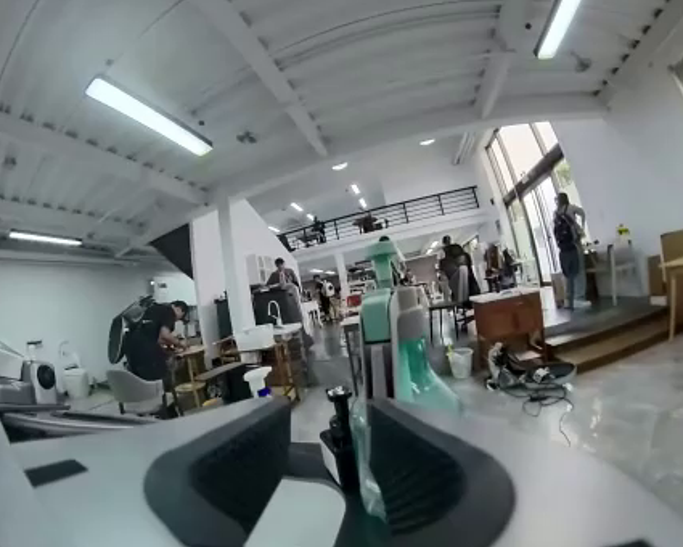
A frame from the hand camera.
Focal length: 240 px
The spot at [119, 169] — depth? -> Its depth is about 1.90 m.
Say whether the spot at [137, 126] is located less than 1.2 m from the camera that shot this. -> no
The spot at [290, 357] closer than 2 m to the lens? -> no
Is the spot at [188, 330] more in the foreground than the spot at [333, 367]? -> no
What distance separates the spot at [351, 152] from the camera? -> It's 2.64 m away.
